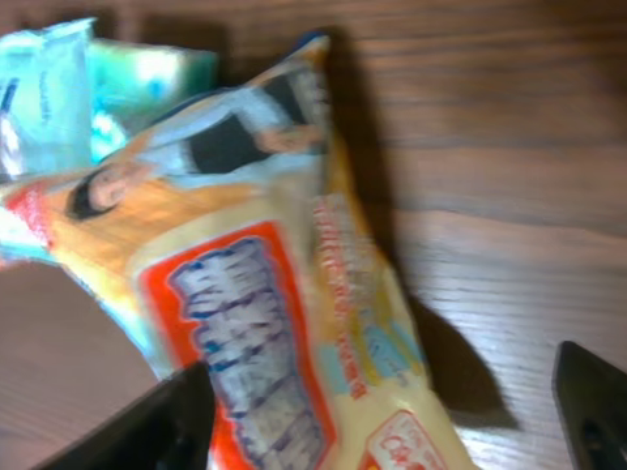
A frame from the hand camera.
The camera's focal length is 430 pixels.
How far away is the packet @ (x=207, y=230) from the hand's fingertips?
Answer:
It's 66 millimeters.
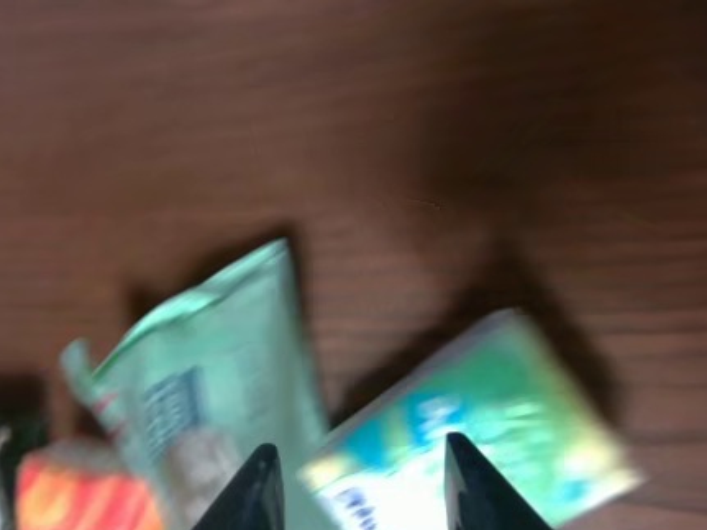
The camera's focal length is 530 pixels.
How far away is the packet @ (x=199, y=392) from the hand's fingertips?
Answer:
It's 66 millimeters.
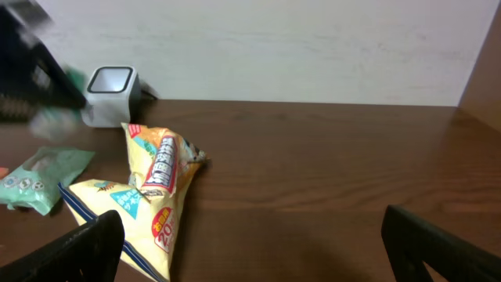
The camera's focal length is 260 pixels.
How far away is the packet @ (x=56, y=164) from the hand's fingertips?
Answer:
It's 342 millimeters.
